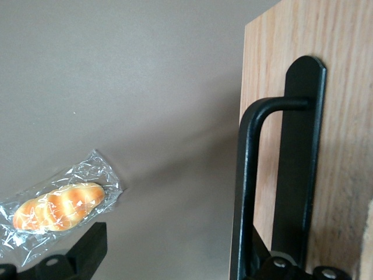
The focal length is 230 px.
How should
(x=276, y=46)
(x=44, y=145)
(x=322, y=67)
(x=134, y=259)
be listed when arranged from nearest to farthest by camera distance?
(x=322, y=67)
(x=276, y=46)
(x=44, y=145)
(x=134, y=259)

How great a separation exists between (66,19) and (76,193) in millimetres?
243

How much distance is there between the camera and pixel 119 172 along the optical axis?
354mm

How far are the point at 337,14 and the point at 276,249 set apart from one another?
5.34 inches

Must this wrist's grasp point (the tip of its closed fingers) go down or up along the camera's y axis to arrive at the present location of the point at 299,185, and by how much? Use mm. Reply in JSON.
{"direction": "up", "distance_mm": 29}

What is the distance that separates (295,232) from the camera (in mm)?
130

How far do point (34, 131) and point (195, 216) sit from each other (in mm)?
283

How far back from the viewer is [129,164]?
355 mm

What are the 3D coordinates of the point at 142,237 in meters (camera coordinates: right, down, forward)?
(-0.076, 0.160, 0.380)

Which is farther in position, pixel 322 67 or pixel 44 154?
pixel 44 154

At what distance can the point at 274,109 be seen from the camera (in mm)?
114

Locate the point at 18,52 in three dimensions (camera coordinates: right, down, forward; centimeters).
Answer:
(-22.7, -12.1, 30.1)

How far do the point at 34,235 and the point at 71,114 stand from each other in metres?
0.19

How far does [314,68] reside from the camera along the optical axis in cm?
11.5

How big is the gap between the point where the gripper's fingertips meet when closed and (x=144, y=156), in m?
0.20

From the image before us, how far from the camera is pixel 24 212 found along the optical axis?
328 mm

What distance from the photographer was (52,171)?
33.7 centimetres

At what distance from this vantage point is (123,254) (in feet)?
1.24

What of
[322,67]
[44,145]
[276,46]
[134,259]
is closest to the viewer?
[322,67]

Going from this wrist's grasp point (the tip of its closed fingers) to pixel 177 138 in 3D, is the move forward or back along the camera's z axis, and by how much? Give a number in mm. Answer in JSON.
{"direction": "forward", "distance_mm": 197}

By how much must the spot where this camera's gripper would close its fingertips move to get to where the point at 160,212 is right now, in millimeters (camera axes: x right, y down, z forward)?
(-35, 65, 215)

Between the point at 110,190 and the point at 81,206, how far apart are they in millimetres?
47

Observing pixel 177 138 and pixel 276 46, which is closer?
pixel 276 46

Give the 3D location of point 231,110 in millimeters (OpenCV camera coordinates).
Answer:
(71, -53, 367)

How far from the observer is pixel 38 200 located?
0.33 metres

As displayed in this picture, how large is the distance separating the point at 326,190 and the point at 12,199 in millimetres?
402

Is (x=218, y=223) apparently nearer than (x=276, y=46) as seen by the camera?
No
